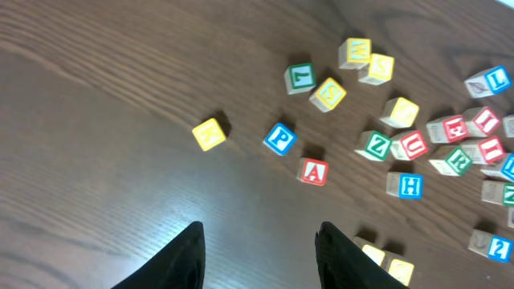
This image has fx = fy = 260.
Seen from the camera, the yellow block located at column 405, row 109 lies at a depth of 33.0 centimeters.
Taken left-right from the claw, the yellow block located at column 405, row 109 is located 18.7 centimeters right.
Centering the tool tip on the blue block located at column 281, row 139 calls for a sideways translation of 2.8 centimeters right.
